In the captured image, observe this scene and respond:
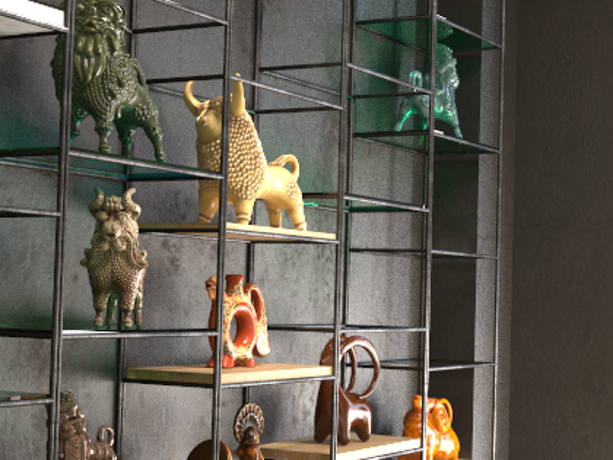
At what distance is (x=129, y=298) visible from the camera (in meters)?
2.59

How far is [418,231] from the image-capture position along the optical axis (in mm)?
4183

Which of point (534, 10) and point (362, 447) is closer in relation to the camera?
point (362, 447)

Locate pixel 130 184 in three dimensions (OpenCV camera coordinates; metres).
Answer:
(-0.40, -0.10, 2.95)

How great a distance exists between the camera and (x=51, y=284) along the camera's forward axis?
9.01ft

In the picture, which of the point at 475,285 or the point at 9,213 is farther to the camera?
the point at 475,285

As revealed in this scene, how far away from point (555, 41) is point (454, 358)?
1136 mm

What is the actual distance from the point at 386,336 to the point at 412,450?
524 mm

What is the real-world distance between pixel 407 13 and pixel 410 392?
121 centimetres

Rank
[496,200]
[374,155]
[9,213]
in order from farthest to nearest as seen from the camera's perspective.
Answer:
[496,200]
[374,155]
[9,213]

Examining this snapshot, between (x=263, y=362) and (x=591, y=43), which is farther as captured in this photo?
(x=591, y=43)

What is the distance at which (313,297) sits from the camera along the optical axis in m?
3.63

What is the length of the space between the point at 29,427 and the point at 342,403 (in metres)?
0.97

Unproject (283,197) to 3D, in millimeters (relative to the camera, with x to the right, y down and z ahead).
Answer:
(-53, -78, 3134)

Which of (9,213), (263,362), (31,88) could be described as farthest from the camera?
(263,362)

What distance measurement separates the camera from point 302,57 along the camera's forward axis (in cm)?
359

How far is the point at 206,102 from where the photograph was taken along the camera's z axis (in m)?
2.97

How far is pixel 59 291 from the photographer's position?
2.37 metres

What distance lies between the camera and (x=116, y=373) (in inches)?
115

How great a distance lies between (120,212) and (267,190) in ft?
1.92

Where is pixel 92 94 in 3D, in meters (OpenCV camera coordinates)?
(-0.42, -0.27, 2.57)

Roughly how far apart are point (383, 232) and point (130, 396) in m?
1.26

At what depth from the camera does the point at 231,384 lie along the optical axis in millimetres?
2827
